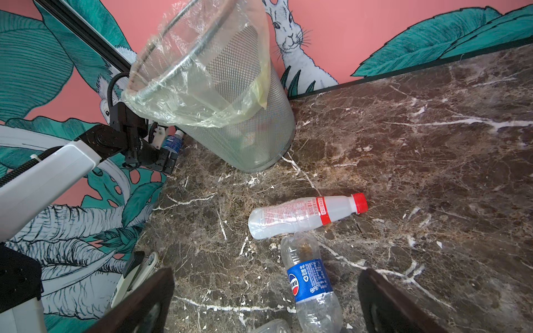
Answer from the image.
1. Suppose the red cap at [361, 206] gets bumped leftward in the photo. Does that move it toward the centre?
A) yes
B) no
A)
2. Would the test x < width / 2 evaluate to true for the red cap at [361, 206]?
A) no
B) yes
A)
